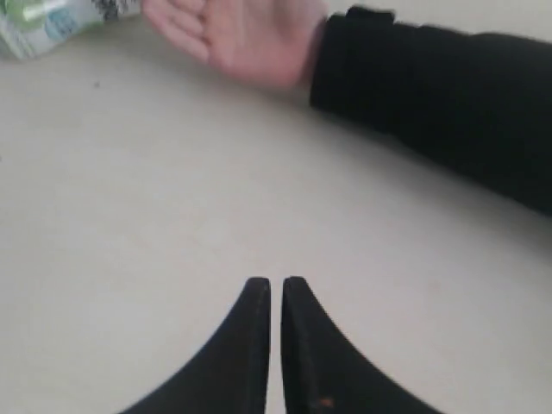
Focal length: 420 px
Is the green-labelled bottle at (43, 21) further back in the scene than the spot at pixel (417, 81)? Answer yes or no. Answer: yes
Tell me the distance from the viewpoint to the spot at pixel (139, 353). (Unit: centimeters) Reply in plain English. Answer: The spot at pixel (139, 353) lies at roughly 30.3 cm from the camera.
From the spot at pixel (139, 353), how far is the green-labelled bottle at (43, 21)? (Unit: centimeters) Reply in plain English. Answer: The Euclidean distance from the spot at pixel (139, 353) to the green-labelled bottle at (43, 21) measures 29.1 cm.
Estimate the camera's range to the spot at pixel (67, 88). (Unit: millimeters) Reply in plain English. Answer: The spot at pixel (67, 88) sits 389 mm from the camera.
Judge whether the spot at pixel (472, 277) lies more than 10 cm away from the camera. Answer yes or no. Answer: yes
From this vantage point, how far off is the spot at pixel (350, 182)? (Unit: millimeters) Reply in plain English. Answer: The estimated depth of the spot at pixel (350, 182) from the camera is 363 mm.
